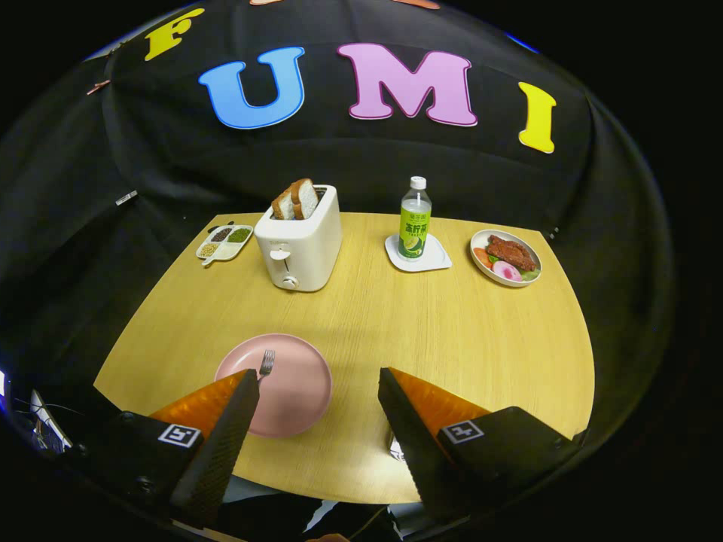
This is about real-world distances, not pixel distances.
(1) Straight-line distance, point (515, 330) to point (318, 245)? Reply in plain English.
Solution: The real-world distance between point (515, 330) and point (318, 245) is approximately 42.6 cm.
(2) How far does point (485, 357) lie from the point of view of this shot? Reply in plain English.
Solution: Looking through the camera, point (485, 357) is about 36.8 cm away.
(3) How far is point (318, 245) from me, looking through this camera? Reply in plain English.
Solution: Along the camera's viewing axis, point (318, 245) is 43.5 cm out.
